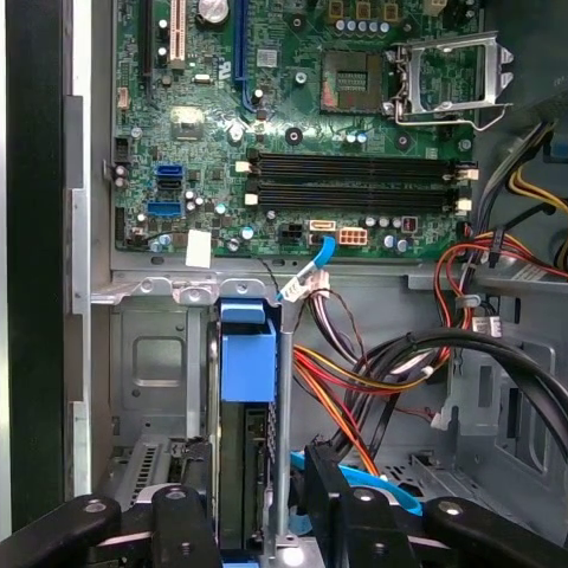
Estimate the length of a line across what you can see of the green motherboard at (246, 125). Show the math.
True size ≈ 24.3 cm
Edges: (116, 123), (472, 130)
Size in the image = √((472 - 116)² + (130 - 123)²) = 356 px
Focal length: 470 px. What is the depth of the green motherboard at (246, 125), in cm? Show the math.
Depth = focal length × true size / size in the image = 470 × 24.3 / 356 = 32.1 cm
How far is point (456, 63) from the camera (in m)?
0.317
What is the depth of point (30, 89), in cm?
15.6
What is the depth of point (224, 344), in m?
0.181
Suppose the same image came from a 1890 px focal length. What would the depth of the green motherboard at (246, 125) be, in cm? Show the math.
Depth = focal length × true size / size in the image = 1890 × 24.3 / 356 = 129.0 cm
